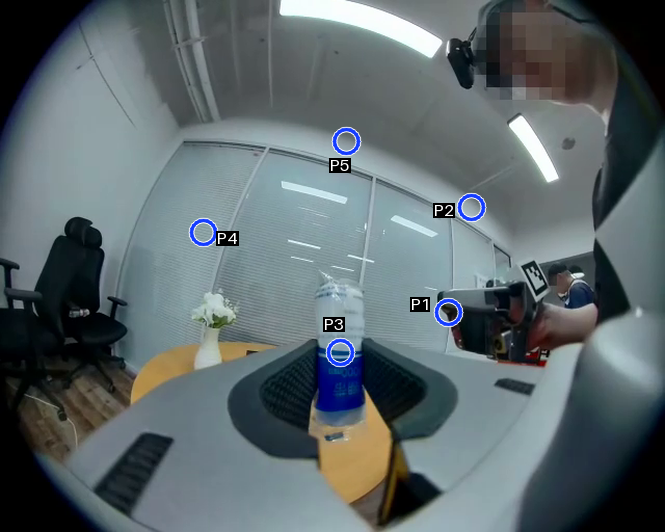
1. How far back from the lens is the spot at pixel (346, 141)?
around 149.6 centimeters
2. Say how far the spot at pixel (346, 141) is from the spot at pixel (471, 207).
around 207.1 centimeters
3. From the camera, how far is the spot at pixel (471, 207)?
around 188.3 centimeters
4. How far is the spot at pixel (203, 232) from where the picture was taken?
around 102.5 centimeters
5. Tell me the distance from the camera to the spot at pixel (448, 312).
around 20.2 centimeters
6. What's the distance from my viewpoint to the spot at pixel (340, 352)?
around 10.2 centimeters
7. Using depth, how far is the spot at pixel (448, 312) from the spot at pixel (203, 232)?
around 151.2 centimeters
